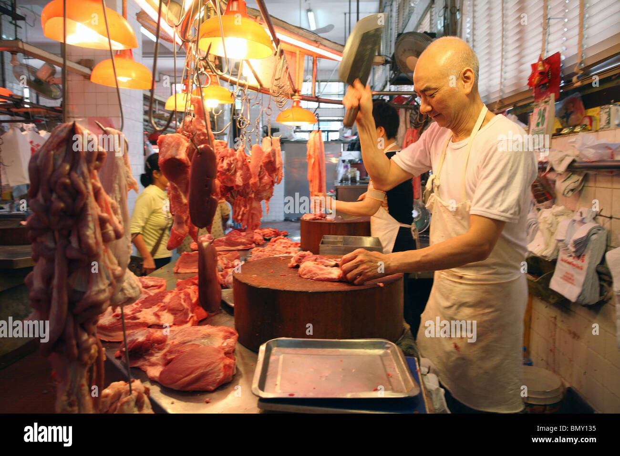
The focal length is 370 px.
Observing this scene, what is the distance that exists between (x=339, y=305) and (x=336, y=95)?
1679 centimetres

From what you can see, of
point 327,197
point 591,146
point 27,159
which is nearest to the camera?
point 591,146

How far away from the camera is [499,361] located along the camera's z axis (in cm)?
218

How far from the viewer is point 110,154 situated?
4.16 feet

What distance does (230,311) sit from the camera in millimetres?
2531

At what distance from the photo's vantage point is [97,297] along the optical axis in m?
1.07

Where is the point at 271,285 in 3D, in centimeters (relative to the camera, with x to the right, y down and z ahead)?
(-20, 30, 191)

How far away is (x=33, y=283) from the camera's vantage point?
1070 millimetres

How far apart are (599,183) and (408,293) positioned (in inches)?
75.5

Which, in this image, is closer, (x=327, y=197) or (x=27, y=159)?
(x=327, y=197)

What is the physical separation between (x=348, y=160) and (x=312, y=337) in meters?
12.5

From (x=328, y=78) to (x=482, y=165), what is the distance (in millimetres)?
16872

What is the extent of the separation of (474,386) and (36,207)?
235 cm

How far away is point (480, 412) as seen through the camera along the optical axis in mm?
2207

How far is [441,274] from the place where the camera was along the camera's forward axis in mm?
2373

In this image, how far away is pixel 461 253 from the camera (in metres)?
1.87

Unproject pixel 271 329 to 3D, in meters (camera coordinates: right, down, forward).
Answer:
(-0.20, 0.51, 1.88)

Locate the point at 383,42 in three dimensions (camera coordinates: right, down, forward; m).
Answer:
(2.31, -5.82, 11.64)

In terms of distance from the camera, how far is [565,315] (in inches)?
144

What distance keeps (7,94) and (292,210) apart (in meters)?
10.2

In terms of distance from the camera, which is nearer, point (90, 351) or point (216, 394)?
point (90, 351)

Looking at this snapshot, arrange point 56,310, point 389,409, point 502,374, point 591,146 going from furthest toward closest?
point 591,146
point 502,374
point 389,409
point 56,310

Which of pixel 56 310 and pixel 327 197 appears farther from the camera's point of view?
pixel 327 197
